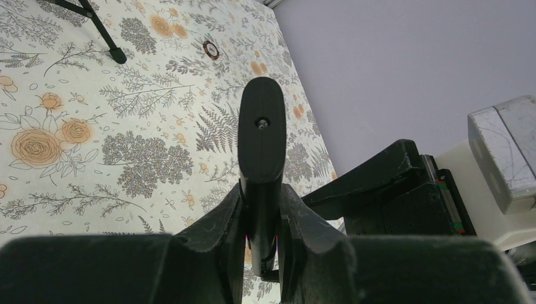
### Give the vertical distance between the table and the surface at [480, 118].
34.0 cm.

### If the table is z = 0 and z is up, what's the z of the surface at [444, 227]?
30.9 cm.

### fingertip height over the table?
23.8 cm.

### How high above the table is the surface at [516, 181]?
34.1 cm.

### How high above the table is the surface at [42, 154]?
0.0 cm.

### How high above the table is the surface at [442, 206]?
31.2 cm.

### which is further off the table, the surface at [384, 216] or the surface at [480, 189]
The surface at [480, 189].

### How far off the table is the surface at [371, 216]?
26.2 cm.

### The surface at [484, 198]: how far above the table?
33.1 cm.

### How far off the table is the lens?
32.7 cm.

